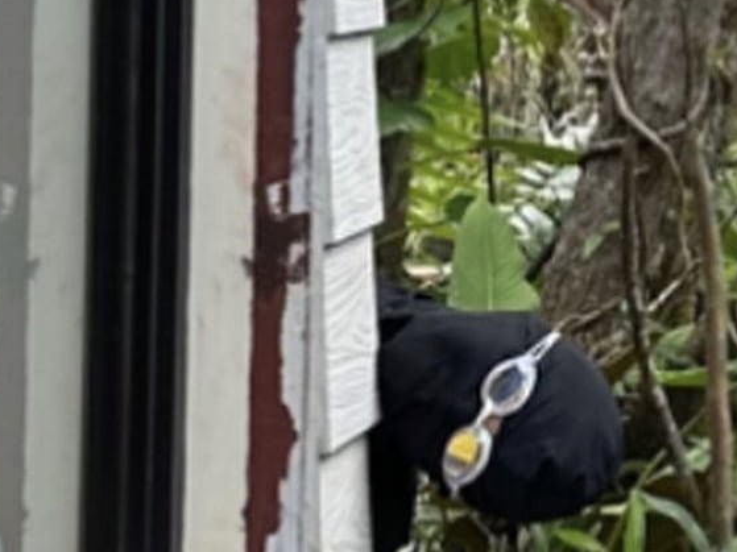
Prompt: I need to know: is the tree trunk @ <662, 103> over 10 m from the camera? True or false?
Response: false

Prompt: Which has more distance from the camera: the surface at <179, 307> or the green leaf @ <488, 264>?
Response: the green leaf @ <488, 264>

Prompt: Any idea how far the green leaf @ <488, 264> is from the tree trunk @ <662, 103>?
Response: about 0.78 m

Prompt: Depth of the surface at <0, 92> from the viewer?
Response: about 2.23 m

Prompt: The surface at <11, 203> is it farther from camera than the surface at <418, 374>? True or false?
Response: false

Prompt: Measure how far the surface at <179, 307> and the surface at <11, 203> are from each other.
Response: about 0.16 m

